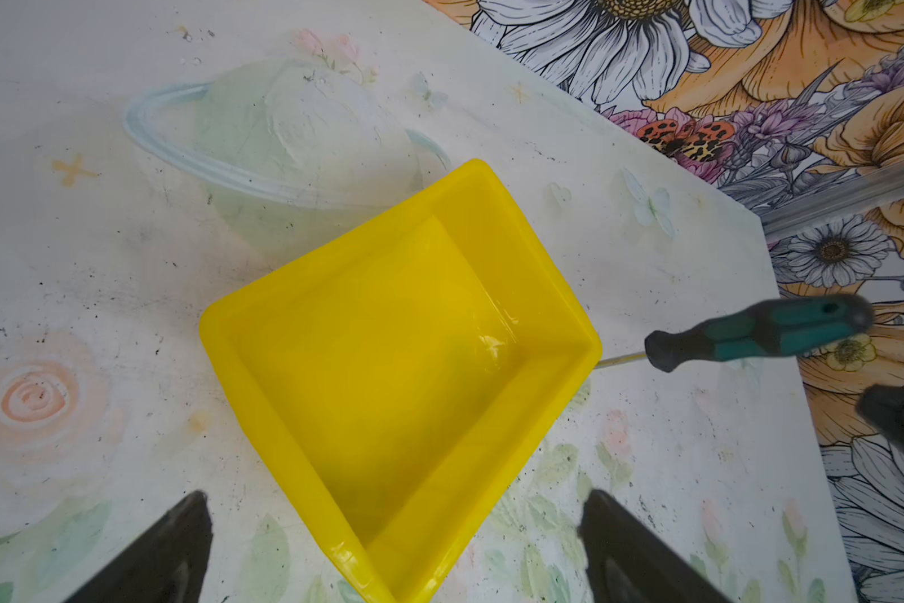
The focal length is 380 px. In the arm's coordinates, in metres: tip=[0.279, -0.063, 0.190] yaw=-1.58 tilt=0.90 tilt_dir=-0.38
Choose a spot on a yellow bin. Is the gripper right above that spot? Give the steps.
Yellow bin: at (406, 355)
Where the gripper would land: (303, 487)
Gap right in the image ≈ 0.089 m
Gap up in the image ≈ 0.083 m
Image right, in the arm's axes = (cos(yaw), sin(yaw)) = (cos(-1.58), sin(-1.58)) = (-0.009, -1.000)
Image up, in the arm's axes = (-sin(yaw), cos(yaw)) = (1.000, -0.009)
Move = gap right · image right + gap up · image up = 0.089 · (-0.009, -1.000) + 0.083 · (1.000, -0.009) = (0.082, -0.090) m
Target = tip + move = (0.279, -0.063) + (0.082, -0.090) = (0.361, -0.153) m
Distance to move = √(0.082² + (-0.090)²) = 0.122 m
Lined up (within 0.02 m)? 0.122 ≥ 0.02, so no
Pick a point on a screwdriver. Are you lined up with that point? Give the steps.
Screwdriver: at (778, 327)
Where the gripper would land: (303, 487)
Gap right in the image ≈ 0.230 m
Gap up in the image ≈ 0.074 m
Image right, in the arm's axes = (cos(yaw), sin(yaw)) = (cos(-1.58), sin(-1.58)) = (-0.009, -1.000)
Image up, in the arm's axes = (-sin(yaw), cos(yaw)) = (1.000, -0.009)
Move = gap right · image right + gap up · image up = 0.230 · (-0.009, -1.000) + 0.074 · (1.000, -0.009) = (0.072, -0.231) m
Target = tip + move = (0.279, -0.063) + (0.072, -0.231) = (0.351, -0.294) m
Distance to move = √(0.072² + (-0.231)²) = 0.242 m
Lined up (within 0.02 m)? 0.242 ≥ 0.02, so no
